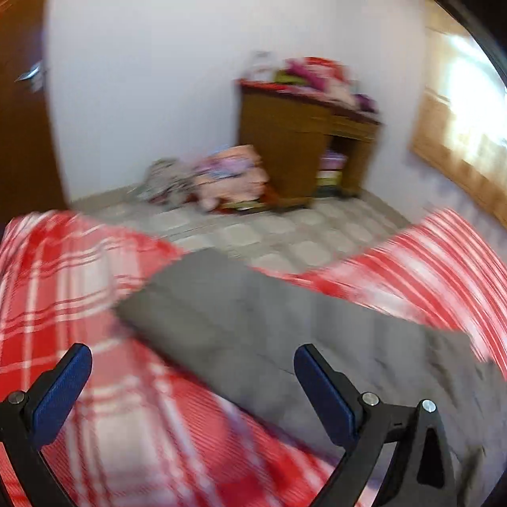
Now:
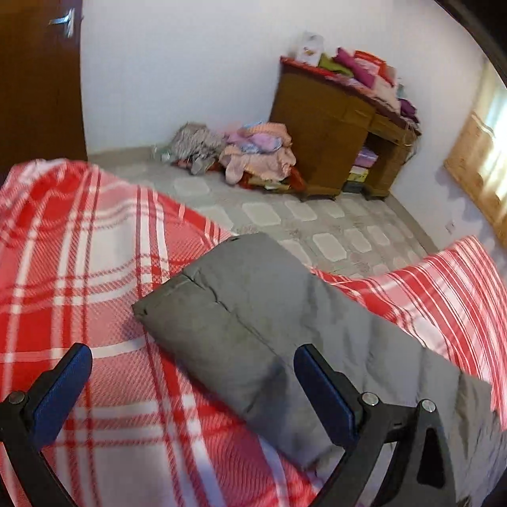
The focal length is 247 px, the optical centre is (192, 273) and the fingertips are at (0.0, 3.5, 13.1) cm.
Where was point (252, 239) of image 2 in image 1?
[202, 252]
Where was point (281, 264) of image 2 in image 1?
[225, 268]
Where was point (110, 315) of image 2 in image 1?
[101, 321]
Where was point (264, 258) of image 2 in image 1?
[211, 265]
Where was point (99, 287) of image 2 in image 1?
[91, 304]
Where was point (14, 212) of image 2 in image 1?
[17, 258]
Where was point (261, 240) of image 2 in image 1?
[209, 252]
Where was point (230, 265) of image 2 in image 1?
[184, 273]
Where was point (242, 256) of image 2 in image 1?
[193, 265]
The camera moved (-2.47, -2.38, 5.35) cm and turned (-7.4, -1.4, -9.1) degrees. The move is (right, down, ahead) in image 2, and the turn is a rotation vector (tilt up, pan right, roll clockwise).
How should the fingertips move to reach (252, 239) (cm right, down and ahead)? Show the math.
Match in image 1: (202, 252)
Lens distortion: small
With the camera's turn undone = (202, 252) rotated by (7.4, 1.4, 9.1) degrees = (214, 222)
Parallax in x = 214 - 252 = -38 px
Pixels from centre = 214 - 192 = 22 px
Depth = (focal length * move right - pixels from centre * move ahead) / parallax = (247 * (-2.47) - 22 * 5.35) / (-38) = (-610.09 - 117.7) / (-38) = -727.79 / (-38) = 19.2 cm
Right of the camera ~ 4.8 cm
Down from the camera ~ -2.8 cm
Offset = (right, down, depth) - fingertips = (4.8, -2.8, 19.2) - (0.0, 3.5, 13.1) = (4.8, -6.3, 6.1) cm
Would the fingertips close on that exact spot? no
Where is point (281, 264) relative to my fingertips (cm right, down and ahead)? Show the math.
Match in image 1: (225, 268)
Lens distortion: too large to triangulate
Depth by eye ~ 17.1 cm
Right of the camera ~ 6.5 cm
Down from the camera ~ -0.7 cm
Offset = (right, down, depth) - fingertips = (6.5, -0.7, 17.1) - (0.0, 3.5, 13.1) = (6.5, -4.2, 4.0) cm
Would the fingertips close on that exact spot? no
